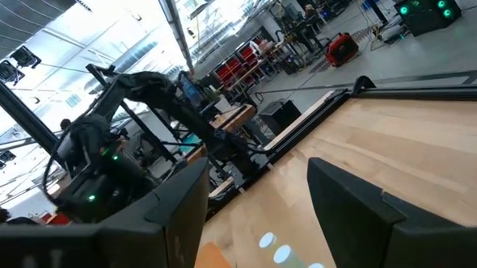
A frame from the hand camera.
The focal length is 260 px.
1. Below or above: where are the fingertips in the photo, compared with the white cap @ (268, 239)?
above
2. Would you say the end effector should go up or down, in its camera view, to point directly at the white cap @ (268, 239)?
down
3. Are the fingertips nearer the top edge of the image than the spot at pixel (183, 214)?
yes
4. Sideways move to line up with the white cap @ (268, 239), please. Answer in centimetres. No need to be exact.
right by 3 cm
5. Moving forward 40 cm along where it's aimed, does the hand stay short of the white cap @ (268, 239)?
no
